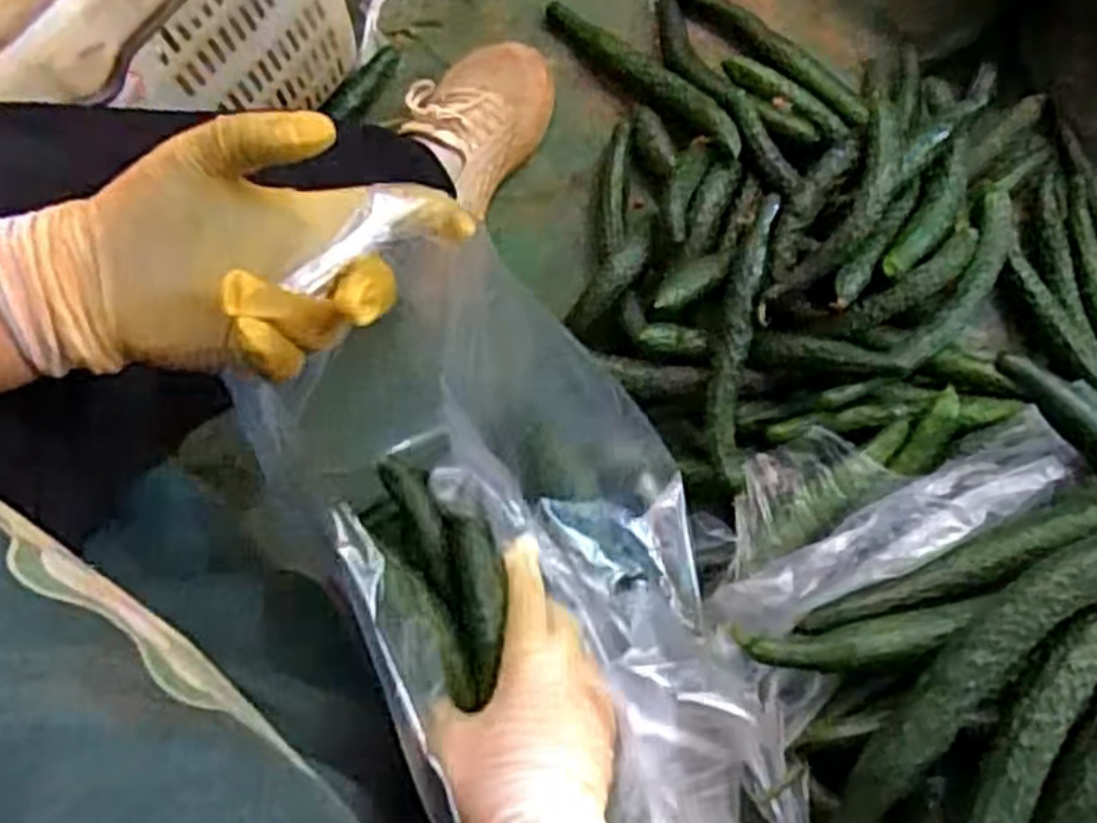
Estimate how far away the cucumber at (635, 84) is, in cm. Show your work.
Opposite edges: (545, 10), (742, 148)
Physical size: about 21.2 cm
Size in pixels = sqrt((742 - 545)^2 + (148 - 10)^2) = 241 px
Focal length: about 940 px
Distance = focal length * physical size / size in pixels = 940 * 21.2 / 241 = 82.7 cm
